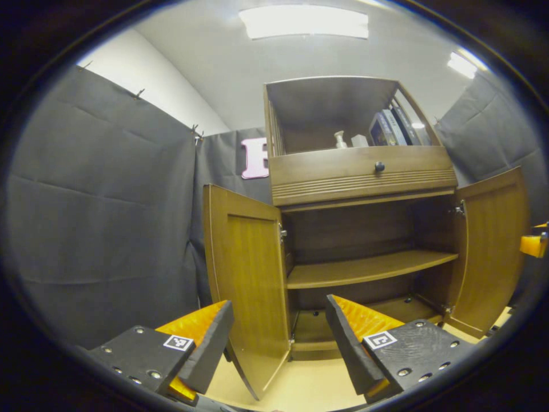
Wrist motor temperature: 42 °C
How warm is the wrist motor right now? 42 °C
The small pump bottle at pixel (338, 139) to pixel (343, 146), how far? approx. 1.0 inches
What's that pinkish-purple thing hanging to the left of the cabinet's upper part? It looks like a letter-shaped decoration in white and pinkish purple.
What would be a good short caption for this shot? Gripper facing an open wooden cabinet
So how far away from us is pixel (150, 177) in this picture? approx. 15.0 inches
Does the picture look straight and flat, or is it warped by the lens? Warped, with a strong fisheye curve
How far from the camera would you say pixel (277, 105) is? approx. 13.7 inches
